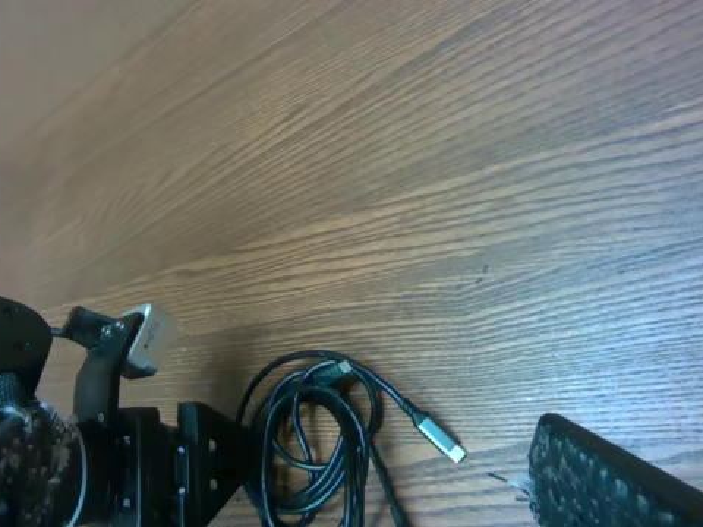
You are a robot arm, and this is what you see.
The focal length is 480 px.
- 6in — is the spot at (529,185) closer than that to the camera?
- No
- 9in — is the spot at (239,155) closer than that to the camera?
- No
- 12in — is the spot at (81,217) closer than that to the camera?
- No
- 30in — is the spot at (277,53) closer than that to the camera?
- Yes
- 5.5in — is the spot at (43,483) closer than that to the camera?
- Yes
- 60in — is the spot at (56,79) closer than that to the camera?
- Yes
